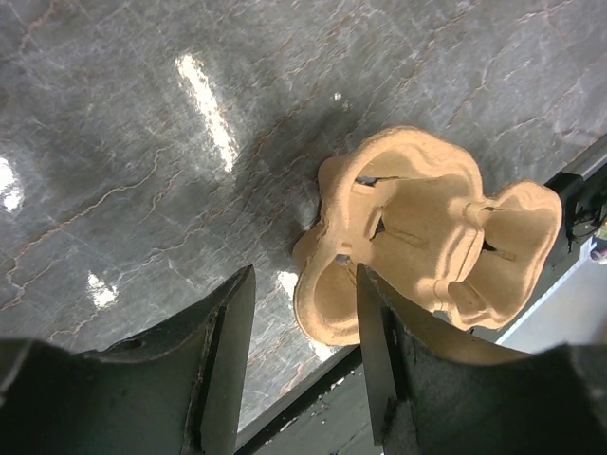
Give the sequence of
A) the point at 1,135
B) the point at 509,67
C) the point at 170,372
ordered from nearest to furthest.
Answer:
the point at 170,372 < the point at 1,135 < the point at 509,67

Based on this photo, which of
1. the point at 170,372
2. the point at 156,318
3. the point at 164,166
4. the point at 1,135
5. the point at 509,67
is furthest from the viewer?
the point at 509,67

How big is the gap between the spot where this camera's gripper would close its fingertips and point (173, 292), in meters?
0.06

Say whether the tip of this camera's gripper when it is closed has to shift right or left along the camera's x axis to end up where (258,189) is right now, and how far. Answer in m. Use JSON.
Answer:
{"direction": "left", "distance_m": 0.022}

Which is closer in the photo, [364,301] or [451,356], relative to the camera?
[451,356]

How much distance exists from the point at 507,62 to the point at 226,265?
0.22m

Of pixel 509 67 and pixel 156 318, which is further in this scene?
pixel 509 67

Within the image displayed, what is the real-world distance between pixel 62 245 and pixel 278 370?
136 millimetres

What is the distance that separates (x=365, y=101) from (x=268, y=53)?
58mm

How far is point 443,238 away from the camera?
0.20m

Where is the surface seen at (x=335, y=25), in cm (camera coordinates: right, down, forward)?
(1.2, -9.2, 16.6)

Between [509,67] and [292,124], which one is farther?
[509,67]

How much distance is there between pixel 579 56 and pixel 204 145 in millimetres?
299

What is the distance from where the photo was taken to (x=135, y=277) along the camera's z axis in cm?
15.6

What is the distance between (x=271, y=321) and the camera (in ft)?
0.67

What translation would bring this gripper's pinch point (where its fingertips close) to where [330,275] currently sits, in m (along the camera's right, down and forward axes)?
(0.013, 0.006, 0.045)

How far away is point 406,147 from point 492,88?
130mm

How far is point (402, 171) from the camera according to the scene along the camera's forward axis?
0.17 m

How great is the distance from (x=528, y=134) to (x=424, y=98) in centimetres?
12.5

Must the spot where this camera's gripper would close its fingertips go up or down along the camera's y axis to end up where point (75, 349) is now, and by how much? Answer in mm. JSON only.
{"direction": "down", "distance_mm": 31}

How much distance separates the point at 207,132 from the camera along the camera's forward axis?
0.498 ft

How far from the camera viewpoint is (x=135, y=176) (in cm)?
14.3

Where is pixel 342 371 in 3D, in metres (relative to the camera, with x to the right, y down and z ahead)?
(0.024, 0.099, 0.259)

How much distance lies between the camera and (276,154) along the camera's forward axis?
0.17m

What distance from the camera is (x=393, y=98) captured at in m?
0.20

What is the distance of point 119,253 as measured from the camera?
0.15 m

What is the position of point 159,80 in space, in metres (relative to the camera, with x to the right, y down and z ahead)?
(-0.055, -0.055, 0.136)
